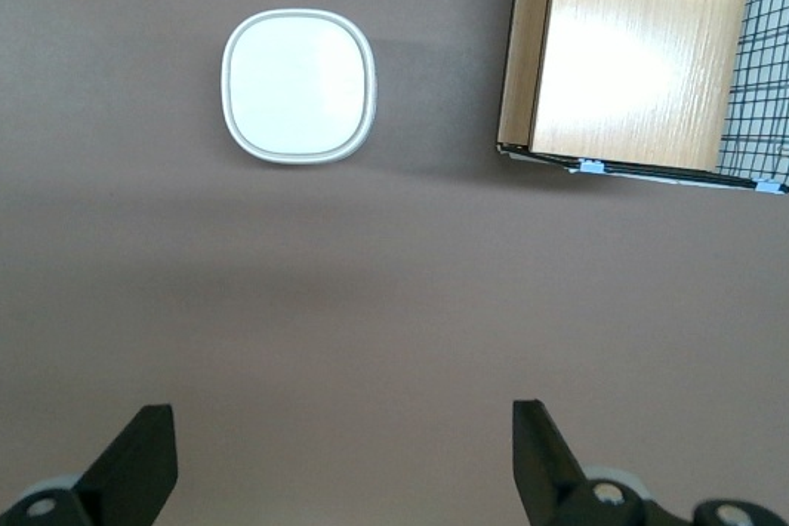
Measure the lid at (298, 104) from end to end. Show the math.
Physical size ≈ 13.0 cm
Edge pixels: (298, 9), (298, 163)
Size in the image = 163 − 9 = 154 px
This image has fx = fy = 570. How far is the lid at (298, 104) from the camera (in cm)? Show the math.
Distance = focal length × physical size / size in the image = 570 × 13.0 / 154 = 48.1 cm
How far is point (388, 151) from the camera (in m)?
0.625
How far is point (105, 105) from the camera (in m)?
0.620
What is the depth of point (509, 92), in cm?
59.9
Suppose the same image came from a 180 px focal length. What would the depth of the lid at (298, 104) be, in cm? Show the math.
Distance = focal length × physical size / size in the image = 180 × 13.0 / 154 = 15.2 cm
